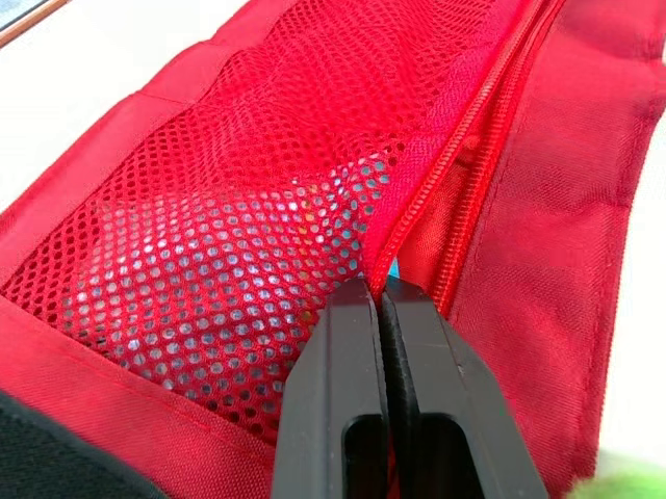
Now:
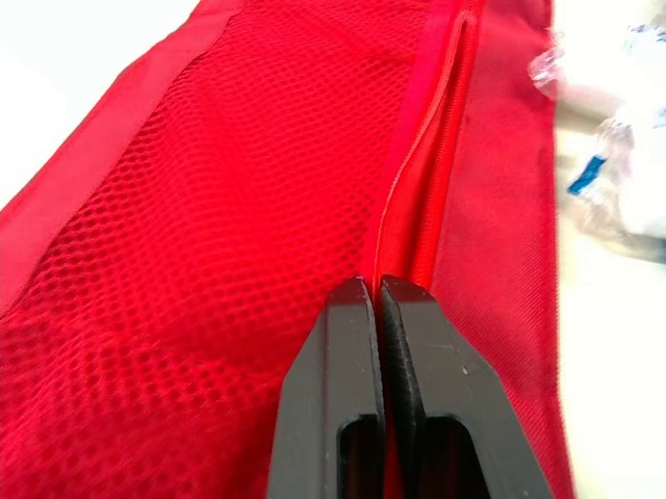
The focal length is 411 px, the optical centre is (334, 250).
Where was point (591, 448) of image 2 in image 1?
out of view
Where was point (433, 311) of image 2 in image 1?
on the gripper
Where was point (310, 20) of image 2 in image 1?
out of view
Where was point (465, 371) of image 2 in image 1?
on the gripper
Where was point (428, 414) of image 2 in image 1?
on the gripper
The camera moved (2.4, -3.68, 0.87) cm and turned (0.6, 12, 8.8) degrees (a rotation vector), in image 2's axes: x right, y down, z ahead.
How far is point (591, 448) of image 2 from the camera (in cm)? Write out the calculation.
In image 1: out of view, so can't triangulate
Depth by eye ≈ 8.5 cm
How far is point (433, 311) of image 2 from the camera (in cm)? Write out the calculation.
In image 1: it moves with the camera, so can't triangulate
Depth by eye ≈ 7.3 cm
